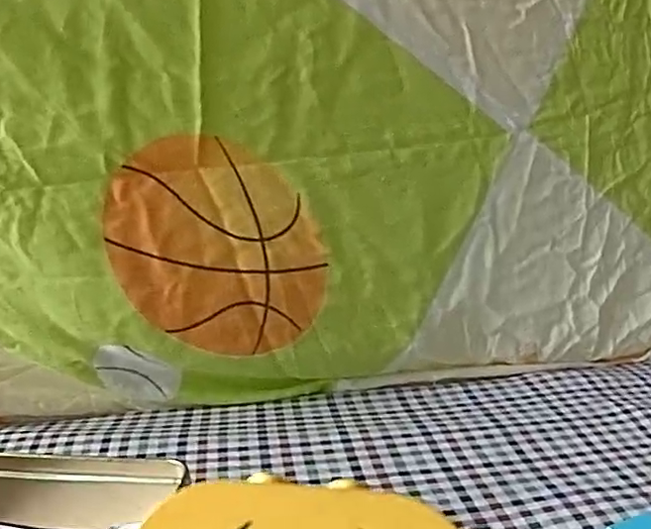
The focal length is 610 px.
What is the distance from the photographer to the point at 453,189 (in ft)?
1.490

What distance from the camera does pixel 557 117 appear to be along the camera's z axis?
0.470 m

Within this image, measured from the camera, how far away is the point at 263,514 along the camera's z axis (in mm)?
97

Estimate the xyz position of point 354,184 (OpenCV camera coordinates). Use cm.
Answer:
(2.1, -5.8, 43.4)

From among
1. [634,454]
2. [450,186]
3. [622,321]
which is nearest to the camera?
[634,454]

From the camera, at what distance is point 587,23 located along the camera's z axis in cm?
46.8

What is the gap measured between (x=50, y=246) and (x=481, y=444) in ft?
1.060

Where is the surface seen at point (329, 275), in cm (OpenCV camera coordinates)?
(0.3, 0.8, 43.8)

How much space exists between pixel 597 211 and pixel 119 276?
392 mm

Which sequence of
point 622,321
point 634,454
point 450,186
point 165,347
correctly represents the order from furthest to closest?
point 622,321 → point 450,186 → point 165,347 → point 634,454

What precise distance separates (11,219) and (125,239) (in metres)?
0.082

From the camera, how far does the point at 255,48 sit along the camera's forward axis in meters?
0.402

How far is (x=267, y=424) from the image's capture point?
425 mm

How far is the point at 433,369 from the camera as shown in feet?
1.584

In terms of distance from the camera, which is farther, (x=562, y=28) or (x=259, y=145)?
(x=562, y=28)

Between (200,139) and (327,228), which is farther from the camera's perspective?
(327,228)

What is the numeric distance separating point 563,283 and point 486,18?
9.03 inches

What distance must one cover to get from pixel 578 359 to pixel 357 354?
0.215 meters

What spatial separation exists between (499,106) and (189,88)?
9.23 inches

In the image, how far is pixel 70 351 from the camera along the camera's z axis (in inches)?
16.27

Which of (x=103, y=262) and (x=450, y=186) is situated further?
(x=450, y=186)

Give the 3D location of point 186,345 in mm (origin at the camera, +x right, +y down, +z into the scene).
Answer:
(-99, 56, 423)

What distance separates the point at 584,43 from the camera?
46.9 centimetres
